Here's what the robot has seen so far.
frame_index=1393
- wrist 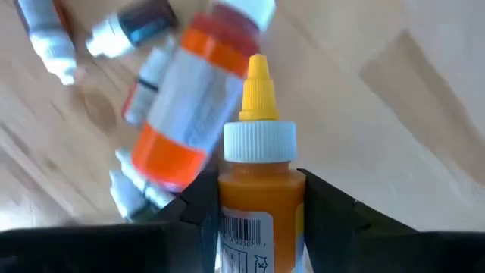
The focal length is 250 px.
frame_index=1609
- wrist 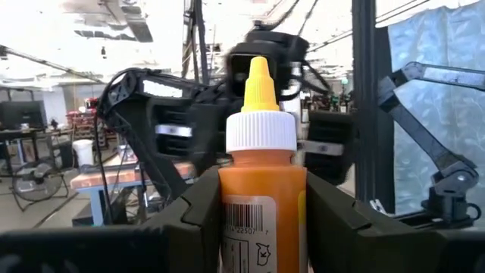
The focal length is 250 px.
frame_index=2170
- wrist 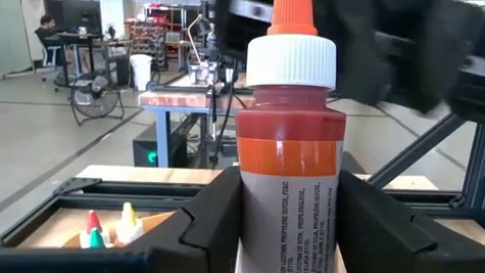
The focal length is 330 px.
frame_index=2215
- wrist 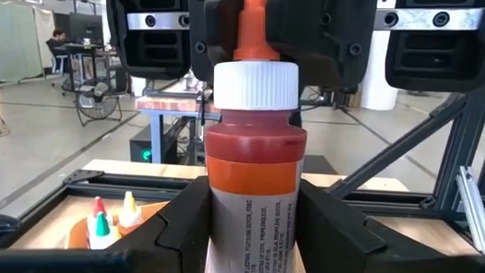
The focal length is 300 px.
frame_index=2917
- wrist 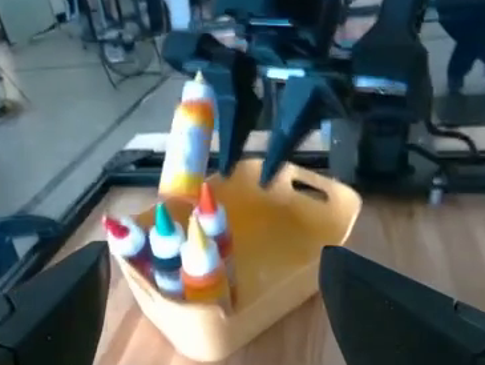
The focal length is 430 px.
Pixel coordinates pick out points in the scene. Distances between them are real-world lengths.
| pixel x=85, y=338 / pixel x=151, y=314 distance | 0.279 m |
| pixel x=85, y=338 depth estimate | 0.083 m |
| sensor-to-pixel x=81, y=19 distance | 5.220 m |
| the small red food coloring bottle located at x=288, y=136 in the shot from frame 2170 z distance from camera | 0.089 m |
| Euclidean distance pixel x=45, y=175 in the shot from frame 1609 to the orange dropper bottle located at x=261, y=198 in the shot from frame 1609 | 4.793 m |
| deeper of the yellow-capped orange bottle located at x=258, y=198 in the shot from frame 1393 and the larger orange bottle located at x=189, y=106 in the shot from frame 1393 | the larger orange bottle |
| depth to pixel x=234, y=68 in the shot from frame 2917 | 0.306 m |
